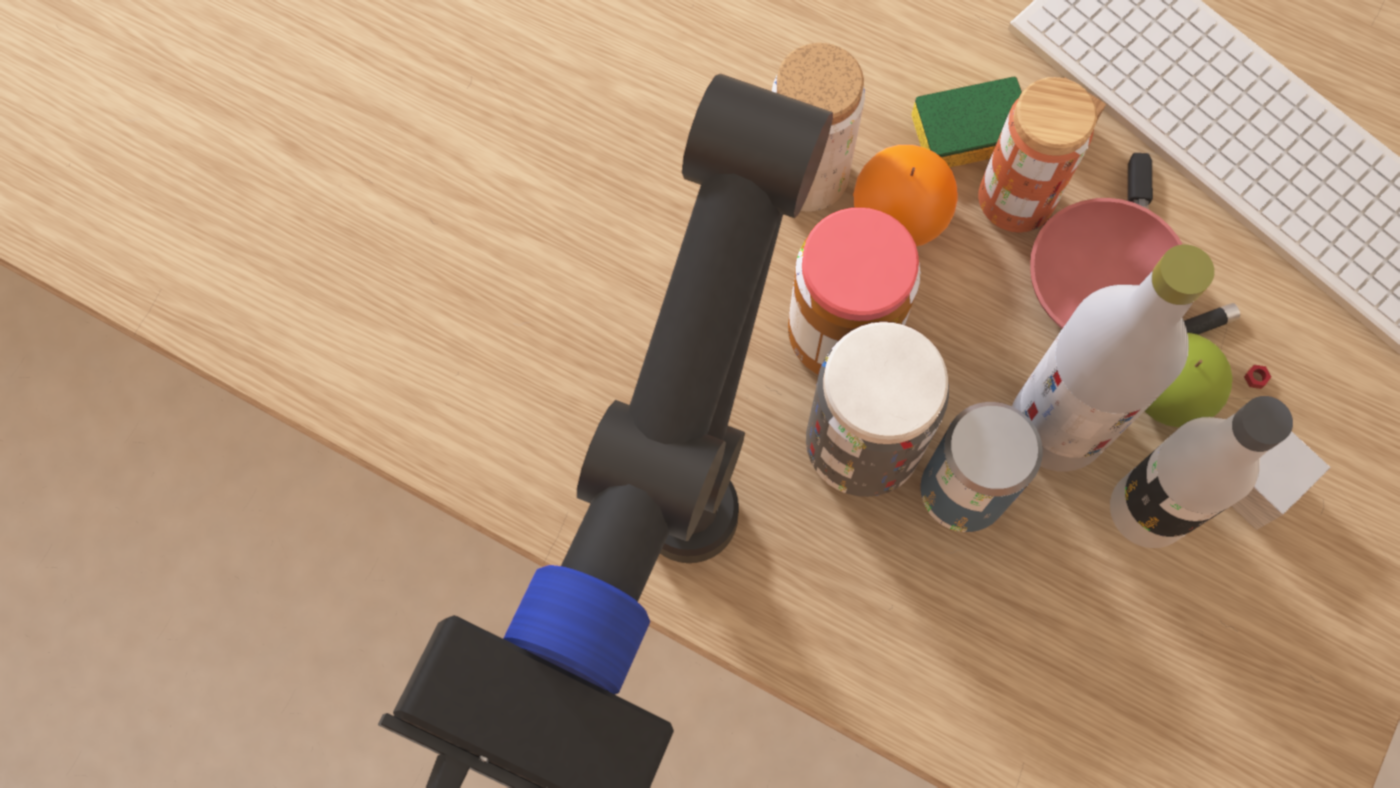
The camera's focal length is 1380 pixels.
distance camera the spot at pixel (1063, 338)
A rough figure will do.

0.90 meters

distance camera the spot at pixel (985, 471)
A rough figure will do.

0.92 meters

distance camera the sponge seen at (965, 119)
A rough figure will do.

1.10 meters

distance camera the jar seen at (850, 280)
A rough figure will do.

0.94 meters

